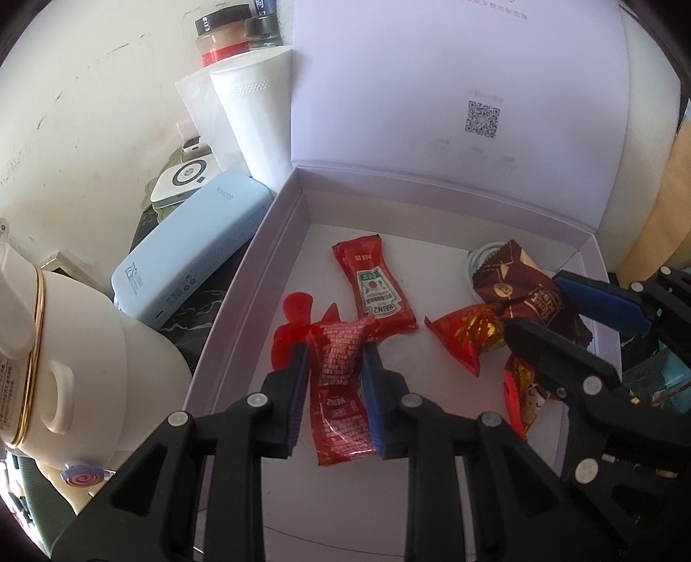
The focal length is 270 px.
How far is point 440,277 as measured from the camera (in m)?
0.17

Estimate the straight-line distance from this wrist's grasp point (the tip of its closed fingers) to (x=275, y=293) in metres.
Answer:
0.06

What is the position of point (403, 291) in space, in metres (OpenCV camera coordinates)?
(0.044, 0.009, 0.172)

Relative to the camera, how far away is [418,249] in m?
0.19

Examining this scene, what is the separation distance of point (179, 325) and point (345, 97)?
193mm

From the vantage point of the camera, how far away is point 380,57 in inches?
4.17

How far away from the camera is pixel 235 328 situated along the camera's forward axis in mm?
126

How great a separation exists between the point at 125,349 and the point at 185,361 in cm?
6.3

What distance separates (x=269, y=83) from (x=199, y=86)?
81mm

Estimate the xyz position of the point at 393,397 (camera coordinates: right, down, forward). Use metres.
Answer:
(0.018, 0.039, 0.078)

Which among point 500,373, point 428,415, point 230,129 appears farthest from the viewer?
point 230,129

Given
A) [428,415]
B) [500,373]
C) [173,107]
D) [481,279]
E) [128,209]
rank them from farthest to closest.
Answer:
[128,209]
[173,107]
[500,373]
[481,279]
[428,415]

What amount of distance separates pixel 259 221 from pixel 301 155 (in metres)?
0.07

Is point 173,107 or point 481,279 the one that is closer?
point 481,279

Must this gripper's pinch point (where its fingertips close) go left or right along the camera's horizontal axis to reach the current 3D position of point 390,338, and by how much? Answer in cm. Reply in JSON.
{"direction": "right", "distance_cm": 3.3}

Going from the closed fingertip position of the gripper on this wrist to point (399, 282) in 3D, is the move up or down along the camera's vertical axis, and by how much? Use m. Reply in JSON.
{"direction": "up", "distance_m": 0.031}

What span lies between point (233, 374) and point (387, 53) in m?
0.19

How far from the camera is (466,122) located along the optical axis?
0.12 meters

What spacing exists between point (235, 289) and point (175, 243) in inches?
3.81

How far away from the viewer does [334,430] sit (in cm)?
9.8

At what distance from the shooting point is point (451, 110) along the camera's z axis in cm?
11.4

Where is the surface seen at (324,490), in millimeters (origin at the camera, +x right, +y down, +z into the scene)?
(-7, 119, 114)

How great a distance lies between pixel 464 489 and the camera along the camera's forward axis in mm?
105

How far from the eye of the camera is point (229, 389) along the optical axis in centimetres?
12.3

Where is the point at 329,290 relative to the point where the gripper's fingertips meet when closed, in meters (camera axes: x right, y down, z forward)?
(-0.005, -0.026, 0.045)

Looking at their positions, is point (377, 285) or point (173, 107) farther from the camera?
point (173, 107)

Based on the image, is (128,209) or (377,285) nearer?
(377,285)
